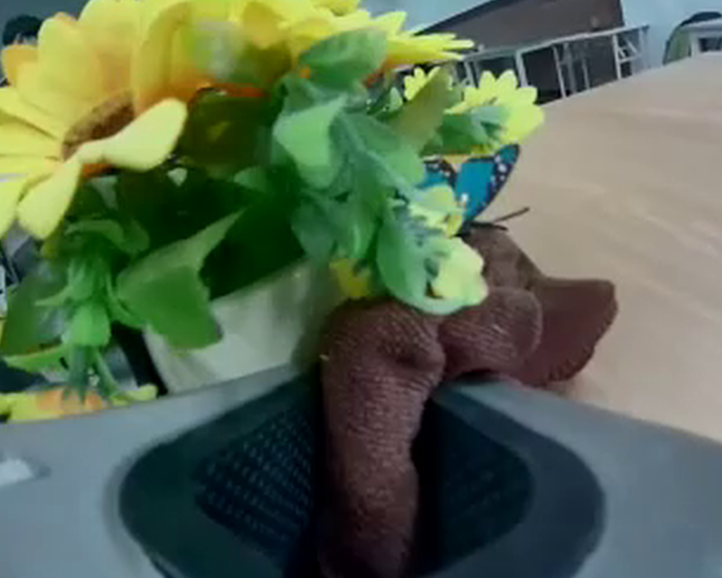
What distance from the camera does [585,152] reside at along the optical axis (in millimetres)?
308

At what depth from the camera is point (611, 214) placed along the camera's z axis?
0.21 m

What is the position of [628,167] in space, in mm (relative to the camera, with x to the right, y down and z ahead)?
(235, -93, 253)

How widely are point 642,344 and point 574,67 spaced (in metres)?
4.04

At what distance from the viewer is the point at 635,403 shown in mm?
116

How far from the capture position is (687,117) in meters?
0.29

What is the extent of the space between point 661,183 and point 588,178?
6.3cm

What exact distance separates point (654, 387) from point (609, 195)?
0.577ft

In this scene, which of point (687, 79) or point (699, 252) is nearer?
point (699, 252)

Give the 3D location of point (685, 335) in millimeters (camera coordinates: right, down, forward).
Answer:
(136, 29, 124)

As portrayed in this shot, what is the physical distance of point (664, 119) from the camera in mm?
306

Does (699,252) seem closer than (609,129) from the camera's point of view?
Yes

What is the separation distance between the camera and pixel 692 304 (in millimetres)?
132

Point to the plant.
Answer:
[237,167]

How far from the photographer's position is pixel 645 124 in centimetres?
31.4

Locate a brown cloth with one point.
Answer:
[382,453]

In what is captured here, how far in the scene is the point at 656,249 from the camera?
169 millimetres
